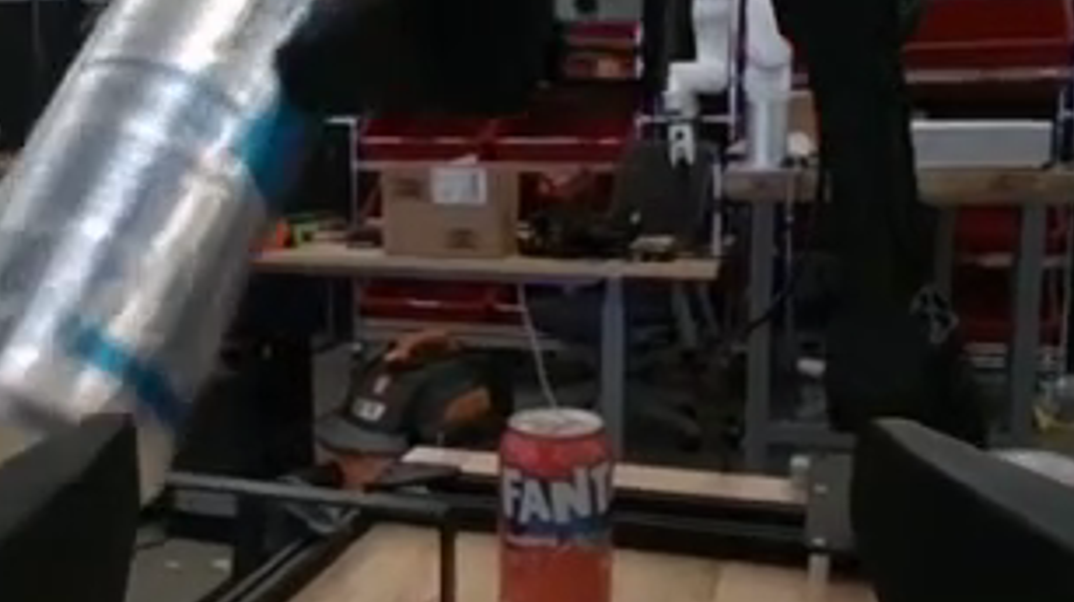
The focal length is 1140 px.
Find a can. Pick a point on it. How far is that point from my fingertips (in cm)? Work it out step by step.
Where the fingertips would meet: pixel (528, 481), depth ≈ 11.0 cm
Can: pixel (550, 530), depth ≈ 63.0 cm
Ahead = object depth − fingertip depth = 63.0 − 11.0 = 52.0 cm
Right of the fingertips ≈ 6.1 cm
Down from the fingertips ≈ 11.8 cm
Distance = √(ahead² + right² + down²) = √(52.0² + 6.1² + 11.8²) = 53.7 cm
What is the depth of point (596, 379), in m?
3.174
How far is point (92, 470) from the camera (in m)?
0.088
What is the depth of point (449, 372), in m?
2.639
